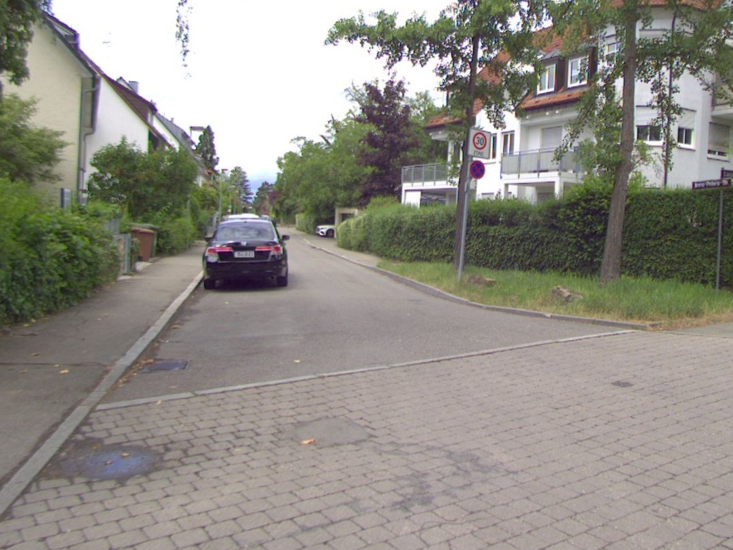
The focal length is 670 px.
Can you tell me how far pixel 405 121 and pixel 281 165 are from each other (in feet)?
48.8

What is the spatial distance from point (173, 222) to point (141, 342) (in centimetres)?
1960

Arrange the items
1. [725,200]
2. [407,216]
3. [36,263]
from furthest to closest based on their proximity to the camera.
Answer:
1. [407,216]
2. [725,200]
3. [36,263]

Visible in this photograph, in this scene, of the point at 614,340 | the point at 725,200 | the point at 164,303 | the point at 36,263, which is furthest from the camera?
the point at 725,200

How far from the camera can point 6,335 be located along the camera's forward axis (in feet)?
26.7

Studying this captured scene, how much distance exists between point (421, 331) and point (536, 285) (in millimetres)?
4149

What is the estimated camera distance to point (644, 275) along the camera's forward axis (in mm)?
12979

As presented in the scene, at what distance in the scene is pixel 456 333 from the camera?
9.04 metres

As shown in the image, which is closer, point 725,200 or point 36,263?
point 36,263

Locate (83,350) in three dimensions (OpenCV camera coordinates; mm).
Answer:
(-3045, 778, 7672)

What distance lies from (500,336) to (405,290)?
6.62m

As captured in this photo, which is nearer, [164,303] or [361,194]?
[164,303]

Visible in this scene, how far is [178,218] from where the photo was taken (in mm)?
27104

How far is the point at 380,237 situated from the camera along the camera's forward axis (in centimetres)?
2639

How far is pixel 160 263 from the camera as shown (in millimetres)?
20105

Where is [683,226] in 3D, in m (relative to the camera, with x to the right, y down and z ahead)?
(7.42, -1.07, 15.14)

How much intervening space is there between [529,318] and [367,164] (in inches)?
1463

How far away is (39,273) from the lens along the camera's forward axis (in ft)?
30.4

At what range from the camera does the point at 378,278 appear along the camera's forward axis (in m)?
18.4

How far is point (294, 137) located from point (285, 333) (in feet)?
158

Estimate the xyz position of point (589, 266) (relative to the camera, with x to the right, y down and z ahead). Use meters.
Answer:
(5.84, -0.19, 17.20)

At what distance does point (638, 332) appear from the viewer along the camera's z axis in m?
9.14

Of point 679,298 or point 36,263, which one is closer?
point 36,263
